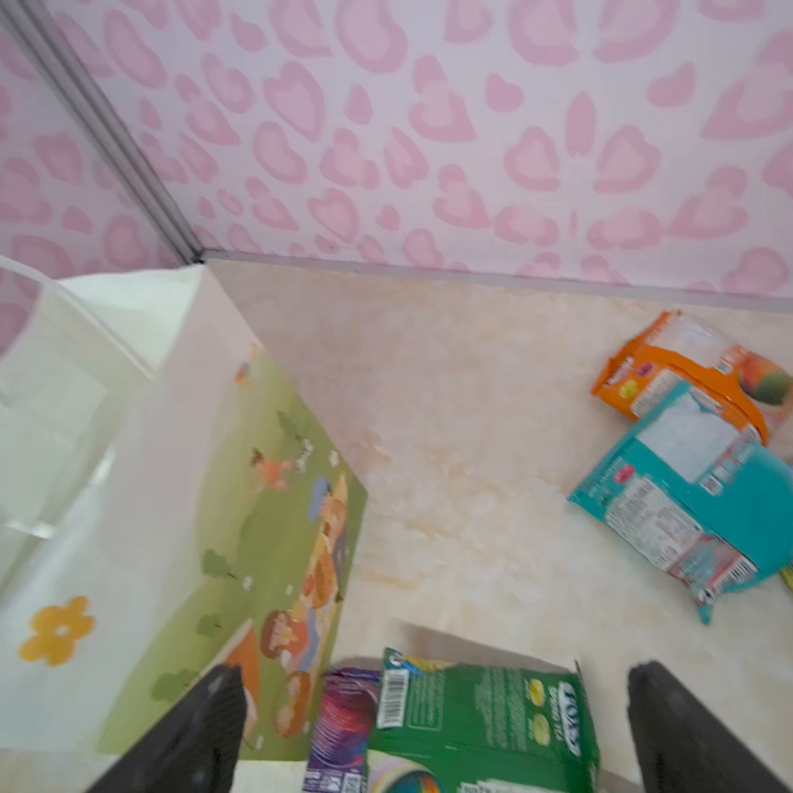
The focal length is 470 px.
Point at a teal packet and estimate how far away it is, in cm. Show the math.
Position in the image: (690, 489)
Endpoints: (656, 566), (764, 447)
Span in the image = sqrt((764 - 656)^2 + (566 - 447)^2) = 161 px
Physical span: about 12.2 cm
Distance = focal length * physical span / span in the image = 470 * 12.2 / 161 = 35.6 cm
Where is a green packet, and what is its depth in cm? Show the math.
Position in the image: (484, 749)
Endpoints: (369, 744), (598, 763)
Span in the image = sqrt((598 - 369)^2 + (763 - 744)^2) = 230 px
Physical span: about 14.7 cm
Distance = focal length * physical span / span in the image = 470 * 14.7 / 230 = 30.0 cm
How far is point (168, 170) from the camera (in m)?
0.658
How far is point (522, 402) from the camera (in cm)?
48.3
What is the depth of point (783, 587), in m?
0.357
